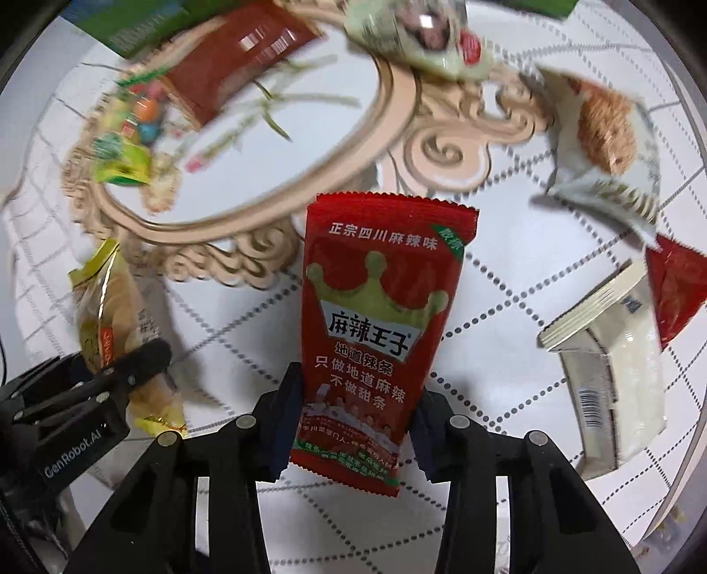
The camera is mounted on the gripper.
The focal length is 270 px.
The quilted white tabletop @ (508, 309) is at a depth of 5 inches.
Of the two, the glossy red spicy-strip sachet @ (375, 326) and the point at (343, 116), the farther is the point at (343, 116).
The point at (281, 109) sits 5 inches from the camera.
